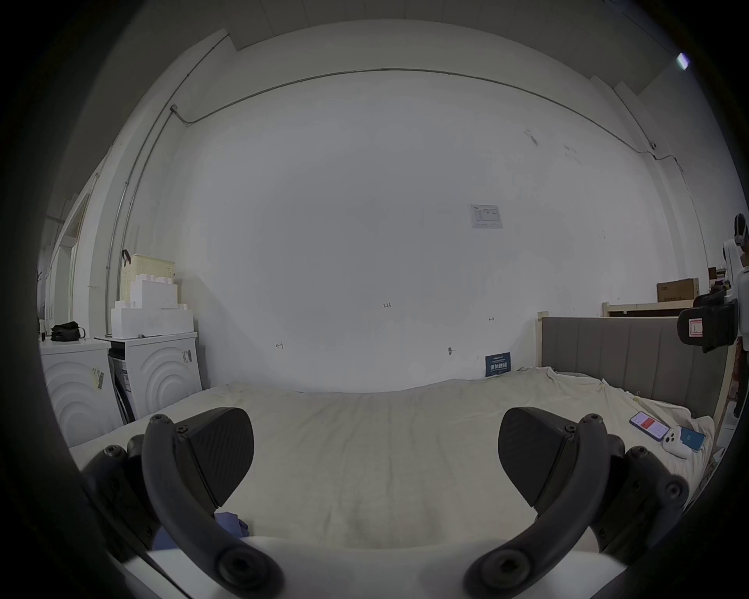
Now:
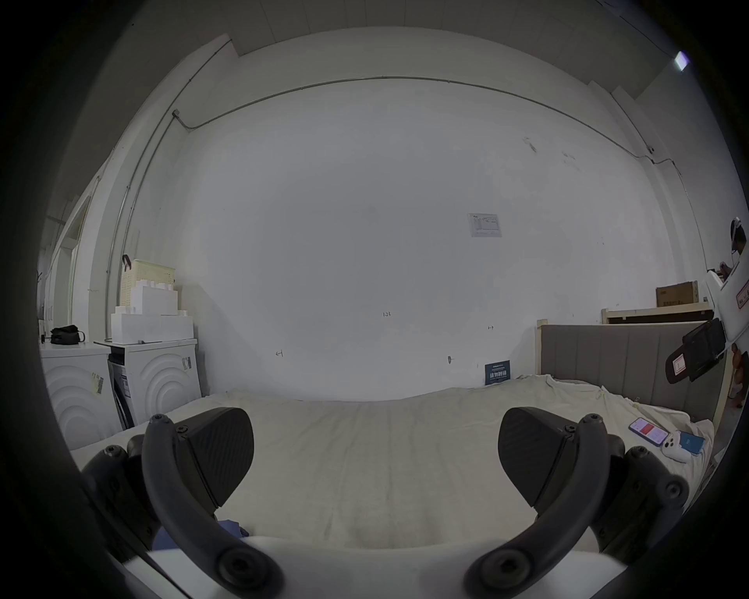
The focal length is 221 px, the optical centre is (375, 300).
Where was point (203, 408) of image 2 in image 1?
[203, 407]
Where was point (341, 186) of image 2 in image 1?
[341, 177]
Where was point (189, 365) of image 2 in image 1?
[189, 358]
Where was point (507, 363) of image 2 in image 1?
[507, 355]
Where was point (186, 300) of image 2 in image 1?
[186, 294]
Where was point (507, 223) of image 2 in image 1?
[508, 214]
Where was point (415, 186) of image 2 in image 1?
[415, 177]
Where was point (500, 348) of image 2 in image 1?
[501, 340]
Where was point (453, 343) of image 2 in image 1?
[453, 335]
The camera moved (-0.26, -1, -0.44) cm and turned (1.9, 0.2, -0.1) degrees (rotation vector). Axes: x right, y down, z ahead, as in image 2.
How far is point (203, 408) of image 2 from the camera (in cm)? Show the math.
Match in image 1: (203, 407)
Lens distortion: too large to triangulate
Depth ≈ 79.2 cm
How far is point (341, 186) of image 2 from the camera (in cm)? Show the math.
Match in image 1: (341, 177)
Lens distortion: too large to triangulate
Depth ≈ 127.9 cm
